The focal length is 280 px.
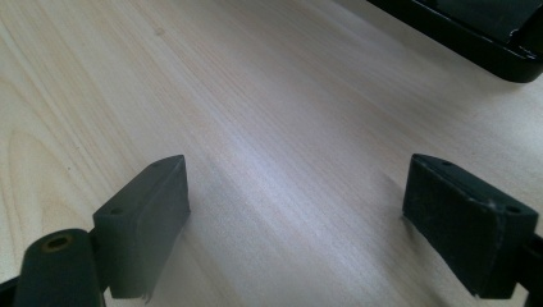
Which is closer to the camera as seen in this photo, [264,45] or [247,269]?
[247,269]

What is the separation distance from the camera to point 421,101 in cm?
12.6

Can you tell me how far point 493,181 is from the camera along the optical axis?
4.20 inches

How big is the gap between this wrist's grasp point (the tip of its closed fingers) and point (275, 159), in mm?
8

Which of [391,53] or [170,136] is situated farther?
[391,53]

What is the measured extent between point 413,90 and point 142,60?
13.4 cm

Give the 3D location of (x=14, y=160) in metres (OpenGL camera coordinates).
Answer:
(-0.107, -0.003, -0.115)

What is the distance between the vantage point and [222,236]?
0.324 feet

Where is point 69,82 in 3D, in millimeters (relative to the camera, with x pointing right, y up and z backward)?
(-99, 35, -136)

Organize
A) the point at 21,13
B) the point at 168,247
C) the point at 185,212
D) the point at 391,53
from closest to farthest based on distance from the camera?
the point at 168,247 < the point at 185,212 < the point at 391,53 < the point at 21,13

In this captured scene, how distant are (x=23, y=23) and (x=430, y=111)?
0.222 metres

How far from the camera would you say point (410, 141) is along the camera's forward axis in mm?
116

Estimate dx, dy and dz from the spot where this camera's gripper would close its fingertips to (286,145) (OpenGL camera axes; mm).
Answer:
(-3, 10, -4)

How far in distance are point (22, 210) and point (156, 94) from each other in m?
0.069

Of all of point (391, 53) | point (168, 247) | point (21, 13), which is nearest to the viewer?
point (168, 247)

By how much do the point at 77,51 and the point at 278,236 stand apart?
14.2 cm

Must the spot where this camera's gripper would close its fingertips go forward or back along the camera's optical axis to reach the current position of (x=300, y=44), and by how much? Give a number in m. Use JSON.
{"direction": "forward", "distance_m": 0.033}

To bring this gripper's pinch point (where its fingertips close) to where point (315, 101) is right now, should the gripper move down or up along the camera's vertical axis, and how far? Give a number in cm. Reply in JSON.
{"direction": "up", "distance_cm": 3.0}

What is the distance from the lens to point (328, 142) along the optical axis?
116 millimetres

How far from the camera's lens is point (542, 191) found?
0.104m

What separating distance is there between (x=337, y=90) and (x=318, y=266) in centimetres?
7.8

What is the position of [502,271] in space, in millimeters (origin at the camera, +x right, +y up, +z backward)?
(51, -26, -60)

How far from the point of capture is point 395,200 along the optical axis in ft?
0.340

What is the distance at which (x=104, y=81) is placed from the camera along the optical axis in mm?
135

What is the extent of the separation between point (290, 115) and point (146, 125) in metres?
0.063

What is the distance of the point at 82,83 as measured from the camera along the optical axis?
0.442 feet

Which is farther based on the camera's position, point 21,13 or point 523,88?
point 21,13
